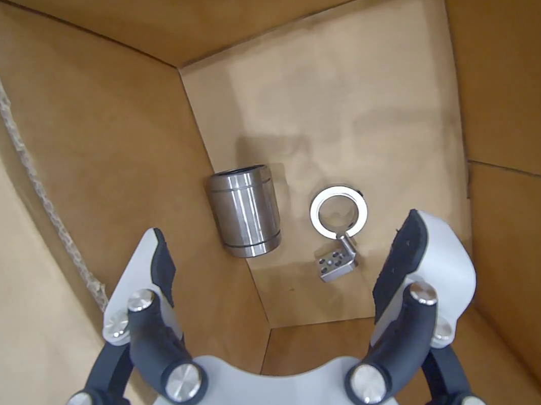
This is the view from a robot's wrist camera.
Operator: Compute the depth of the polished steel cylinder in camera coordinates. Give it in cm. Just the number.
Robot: 18.8
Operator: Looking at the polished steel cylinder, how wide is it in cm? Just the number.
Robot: 5.3
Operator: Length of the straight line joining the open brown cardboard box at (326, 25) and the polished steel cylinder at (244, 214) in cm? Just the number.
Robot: 16.1
